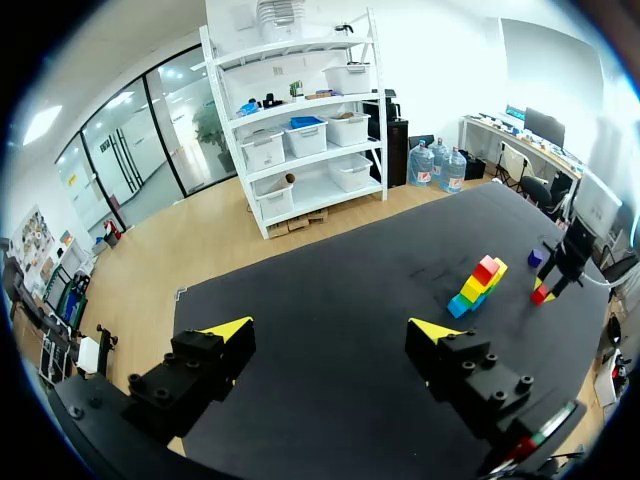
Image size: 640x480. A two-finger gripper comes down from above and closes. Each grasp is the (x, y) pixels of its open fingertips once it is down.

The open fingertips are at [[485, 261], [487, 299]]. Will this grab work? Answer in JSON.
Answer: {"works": true}

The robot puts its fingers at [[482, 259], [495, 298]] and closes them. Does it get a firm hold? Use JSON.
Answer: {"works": true}

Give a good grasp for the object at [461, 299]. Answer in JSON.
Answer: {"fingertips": [[477, 258], [499, 293]]}

